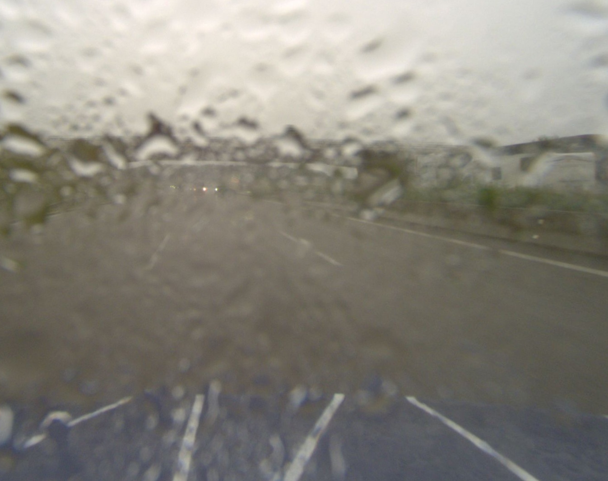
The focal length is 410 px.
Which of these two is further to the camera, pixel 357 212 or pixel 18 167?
pixel 18 167

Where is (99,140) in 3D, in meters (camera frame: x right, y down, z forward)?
(-33.88, -16.33, 61.17)

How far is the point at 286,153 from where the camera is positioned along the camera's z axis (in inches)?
2675

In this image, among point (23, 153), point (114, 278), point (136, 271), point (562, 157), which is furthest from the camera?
point (23, 153)

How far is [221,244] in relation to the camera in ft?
38.7

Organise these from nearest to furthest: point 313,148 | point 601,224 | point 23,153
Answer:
1. point 601,224
2. point 23,153
3. point 313,148

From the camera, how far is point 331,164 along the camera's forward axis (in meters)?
78.4

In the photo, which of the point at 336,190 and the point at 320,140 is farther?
the point at 320,140

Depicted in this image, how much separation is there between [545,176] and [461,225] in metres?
9.86

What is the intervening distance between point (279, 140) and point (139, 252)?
193 ft

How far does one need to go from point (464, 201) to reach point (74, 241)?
40.2ft

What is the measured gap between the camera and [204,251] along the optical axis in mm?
10027

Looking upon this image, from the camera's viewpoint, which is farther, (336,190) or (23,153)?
(23,153)

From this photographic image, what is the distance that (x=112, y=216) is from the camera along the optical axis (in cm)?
2123

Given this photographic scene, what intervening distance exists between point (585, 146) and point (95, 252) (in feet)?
77.7

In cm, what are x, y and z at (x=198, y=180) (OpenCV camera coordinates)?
(-1897, -1055, 7015)

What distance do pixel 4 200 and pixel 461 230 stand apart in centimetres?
2762

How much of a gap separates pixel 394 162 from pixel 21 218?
60917mm

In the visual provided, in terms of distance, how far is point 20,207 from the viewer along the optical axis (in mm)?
25567

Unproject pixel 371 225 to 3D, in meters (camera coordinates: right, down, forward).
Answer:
(2.40, -0.68, 17.59)

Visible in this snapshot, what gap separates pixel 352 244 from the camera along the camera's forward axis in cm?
1223

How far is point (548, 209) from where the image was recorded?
11.4 m

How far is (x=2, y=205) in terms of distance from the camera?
23756 mm
